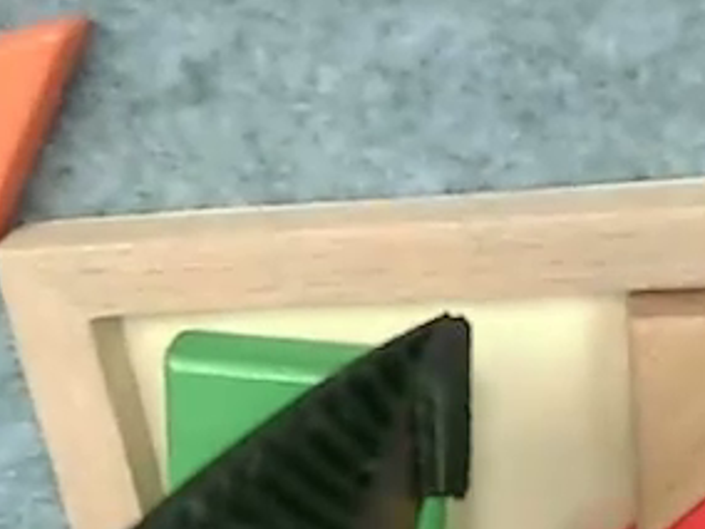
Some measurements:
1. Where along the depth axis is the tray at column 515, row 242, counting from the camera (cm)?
The depth is 12.9 cm.
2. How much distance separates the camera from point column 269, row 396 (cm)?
I'd estimate 14.3 cm.
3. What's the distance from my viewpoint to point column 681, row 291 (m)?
Depth: 0.132 m.
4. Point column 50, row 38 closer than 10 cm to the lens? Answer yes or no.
no
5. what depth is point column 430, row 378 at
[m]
Roughly 0.113 m from the viewpoint.
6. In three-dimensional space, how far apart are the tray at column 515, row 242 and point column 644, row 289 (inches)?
About 0.7 in.
